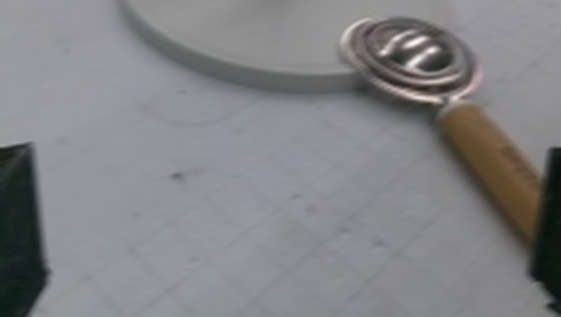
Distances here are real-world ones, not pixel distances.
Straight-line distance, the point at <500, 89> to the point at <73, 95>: 23 centimeters.
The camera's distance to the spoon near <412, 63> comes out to 31 centimeters.
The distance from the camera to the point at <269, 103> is 30 centimeters.
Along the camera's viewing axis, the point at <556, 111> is 32 centimeters out.
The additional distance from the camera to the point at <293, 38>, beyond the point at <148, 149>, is 6 centimeters.
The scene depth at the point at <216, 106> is 29 centimeters.
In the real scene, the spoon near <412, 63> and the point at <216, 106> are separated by 10 centimeters, point to point.
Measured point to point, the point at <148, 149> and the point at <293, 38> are 11 centimeters apart.
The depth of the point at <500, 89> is 33 centimeters.
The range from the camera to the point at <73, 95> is 28 centimeters.
